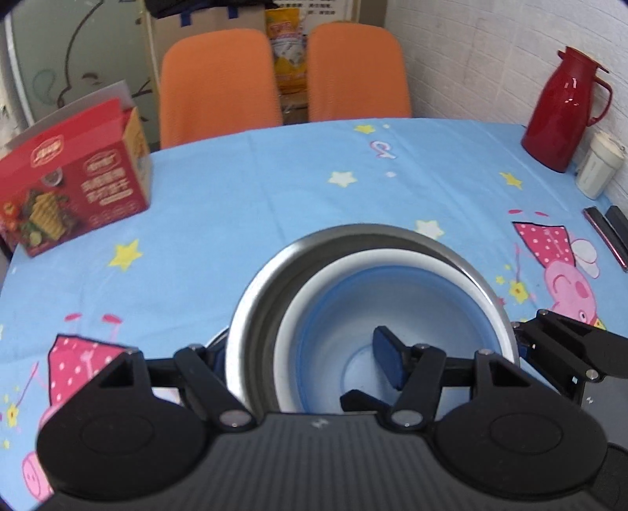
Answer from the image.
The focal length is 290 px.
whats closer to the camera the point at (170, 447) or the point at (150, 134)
The point at (170, 447).
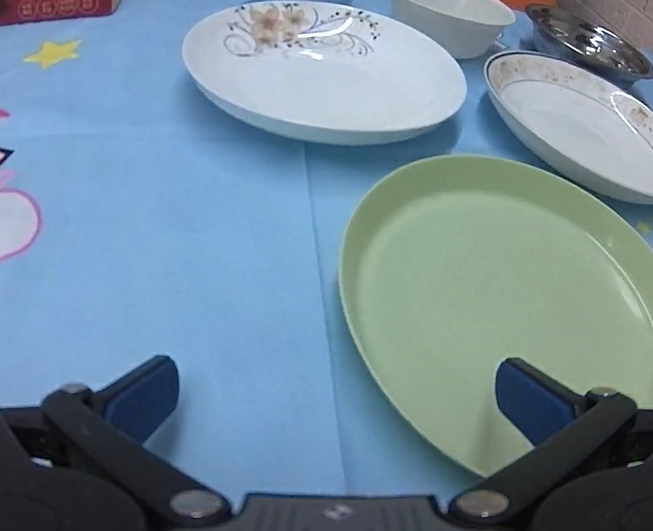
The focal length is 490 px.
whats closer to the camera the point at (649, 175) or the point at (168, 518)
The point at (168, 518).
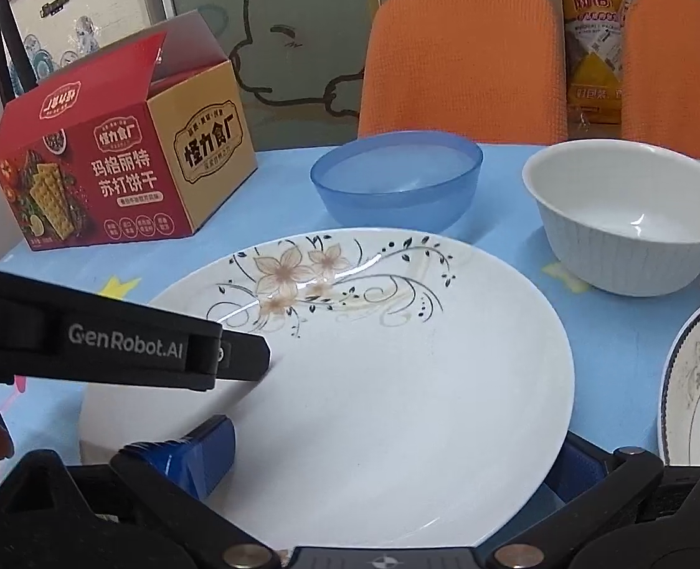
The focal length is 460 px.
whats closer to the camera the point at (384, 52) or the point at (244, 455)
The point at (244, 455).
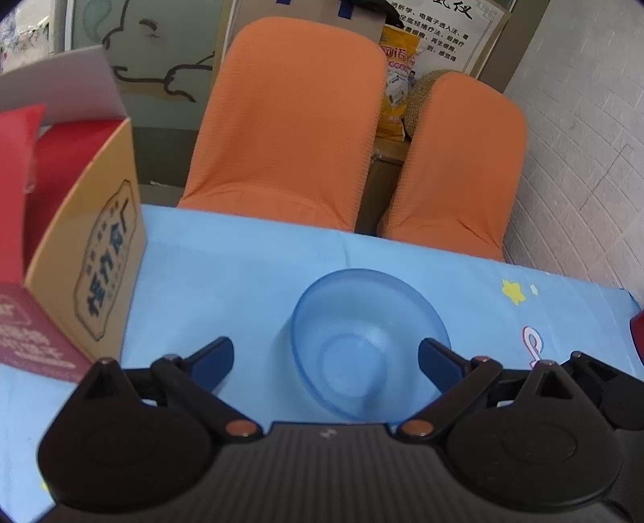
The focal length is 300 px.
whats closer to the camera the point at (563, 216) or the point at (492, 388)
The point at (492, 388).
